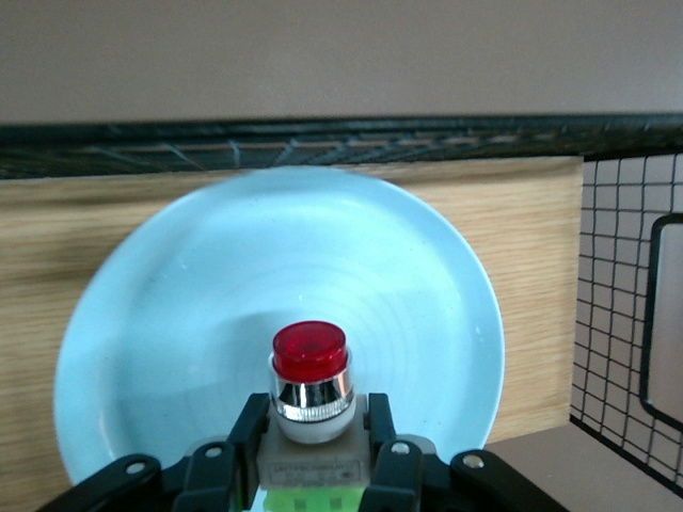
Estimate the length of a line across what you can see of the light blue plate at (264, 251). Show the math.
Real size: about 18.7 cm
Opposite edges: (67, 331), (497, 306)
Apparent size = sqrt((497 - 67)^2 + (331 - 306)^2) = 431 px
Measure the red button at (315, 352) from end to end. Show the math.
Real size: about 2.4 cm
Opposite edges: (273, 352), (347, 352)
Apparent size = 347 - 273 = 74 px
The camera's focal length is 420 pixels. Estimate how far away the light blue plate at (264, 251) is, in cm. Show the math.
Depth = focal length * real size / apparent size = 420 * 18.7 / 431 = 18.2 cm
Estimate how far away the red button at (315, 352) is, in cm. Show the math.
Depth = focal length * real size / apparent size = 420 * 2.4 / 74 = 13.6 cm
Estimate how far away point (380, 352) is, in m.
0.21
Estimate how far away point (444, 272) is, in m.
0.21
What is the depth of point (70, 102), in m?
0.18
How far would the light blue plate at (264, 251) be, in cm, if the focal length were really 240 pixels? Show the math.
Depth = focal length * real size / apparent size = 240 * 18.7 / 431 = 10.4 cm
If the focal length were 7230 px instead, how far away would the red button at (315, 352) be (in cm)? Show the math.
Depth = focal length * real size / apparent size = 7230 * 2.4 / 74 = 234.5 cm
